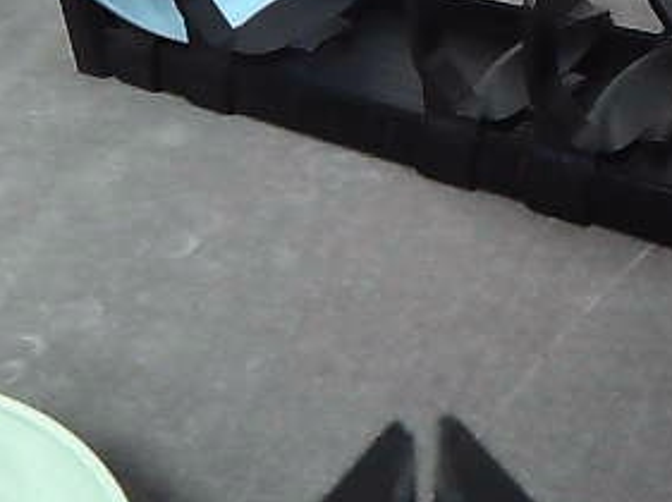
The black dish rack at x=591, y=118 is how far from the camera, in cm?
36.3 cm
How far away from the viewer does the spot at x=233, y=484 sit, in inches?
11.3 in
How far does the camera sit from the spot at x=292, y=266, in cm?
36.2 cm
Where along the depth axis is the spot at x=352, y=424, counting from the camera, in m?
0.299 m
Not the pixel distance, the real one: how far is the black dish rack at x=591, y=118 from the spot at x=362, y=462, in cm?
27.1 cm
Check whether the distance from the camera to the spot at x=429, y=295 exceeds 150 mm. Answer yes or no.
yes
